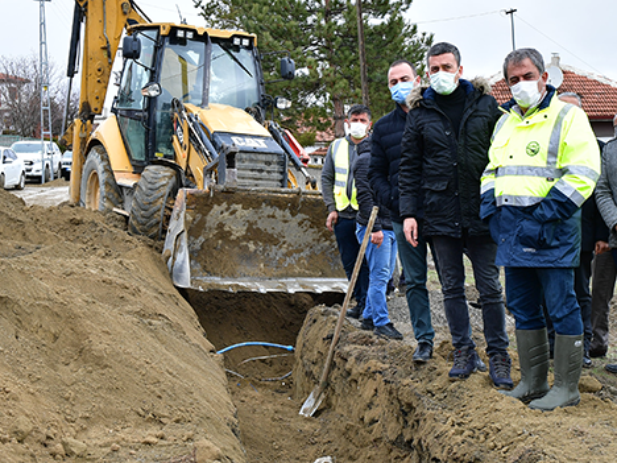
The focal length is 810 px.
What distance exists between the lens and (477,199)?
4700 mm

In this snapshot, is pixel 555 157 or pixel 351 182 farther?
pixel 351 182

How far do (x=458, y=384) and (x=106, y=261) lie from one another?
3.68 m

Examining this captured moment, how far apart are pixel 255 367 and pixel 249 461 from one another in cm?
254

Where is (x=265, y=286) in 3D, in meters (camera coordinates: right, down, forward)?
(-0.41, 0.54, 7.98)

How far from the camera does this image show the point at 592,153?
4.19 metres

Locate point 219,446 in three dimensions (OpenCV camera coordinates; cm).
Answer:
(-47, 114, 431)

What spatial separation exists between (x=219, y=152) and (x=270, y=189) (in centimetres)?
66

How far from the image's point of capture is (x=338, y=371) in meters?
6.27

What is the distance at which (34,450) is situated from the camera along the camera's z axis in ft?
11.4

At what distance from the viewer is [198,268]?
27.4ft

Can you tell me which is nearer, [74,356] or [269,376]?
[74,356]

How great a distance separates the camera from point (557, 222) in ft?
13.8

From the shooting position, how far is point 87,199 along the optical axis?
11510mm

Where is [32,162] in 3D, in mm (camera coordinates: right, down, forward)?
(-8951, -2224, 27333)

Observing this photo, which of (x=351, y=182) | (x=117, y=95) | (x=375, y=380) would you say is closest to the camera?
(x=375, y=380)

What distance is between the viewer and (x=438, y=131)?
15.7 ft

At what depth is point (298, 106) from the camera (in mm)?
23799

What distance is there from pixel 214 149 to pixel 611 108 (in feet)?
58.4

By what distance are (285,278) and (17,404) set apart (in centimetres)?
485

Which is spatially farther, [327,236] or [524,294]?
[327,236]

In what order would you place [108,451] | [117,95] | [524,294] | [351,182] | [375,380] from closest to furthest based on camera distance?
1. [108,451]
2. [524,294]
3. [375,380]
4. [351,182]
5. [117,95]

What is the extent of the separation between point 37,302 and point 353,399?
2.27 m
